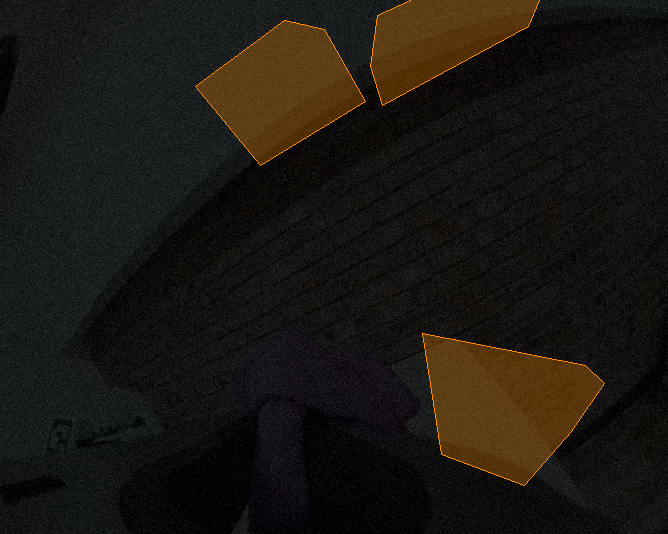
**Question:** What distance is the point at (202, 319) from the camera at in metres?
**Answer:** 0.688 m

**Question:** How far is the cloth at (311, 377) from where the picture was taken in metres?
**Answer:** 0.093 m

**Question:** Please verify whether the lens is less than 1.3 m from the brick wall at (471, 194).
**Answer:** yes

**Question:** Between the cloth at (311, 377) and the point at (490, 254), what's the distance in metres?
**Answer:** 0.663 m

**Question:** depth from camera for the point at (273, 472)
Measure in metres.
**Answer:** 0.075 m

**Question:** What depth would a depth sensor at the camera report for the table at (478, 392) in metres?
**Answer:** 0.384 m

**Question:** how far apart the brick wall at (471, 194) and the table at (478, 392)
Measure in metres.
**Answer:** 0.470 m

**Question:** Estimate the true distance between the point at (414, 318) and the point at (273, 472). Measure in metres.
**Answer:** 0.601 m

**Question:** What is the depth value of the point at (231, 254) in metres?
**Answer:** 0.659 m

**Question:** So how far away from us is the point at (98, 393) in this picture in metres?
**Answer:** 0.723 m

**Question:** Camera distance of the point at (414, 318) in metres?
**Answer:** 0.623 m

